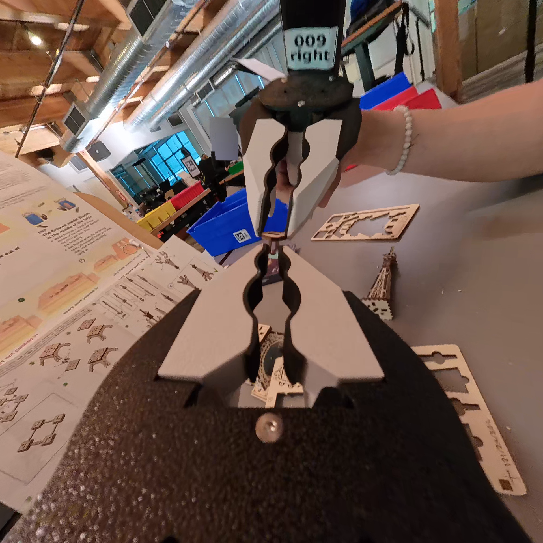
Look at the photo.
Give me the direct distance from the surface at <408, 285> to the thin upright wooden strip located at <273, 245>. ~0.19 m
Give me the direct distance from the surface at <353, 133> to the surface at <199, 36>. ~6.44 m
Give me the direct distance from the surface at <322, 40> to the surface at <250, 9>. ~6.25 m
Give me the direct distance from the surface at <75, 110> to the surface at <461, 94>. ~6.07 m
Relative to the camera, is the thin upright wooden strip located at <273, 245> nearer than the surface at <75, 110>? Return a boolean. true
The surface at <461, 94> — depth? ~2.80 m
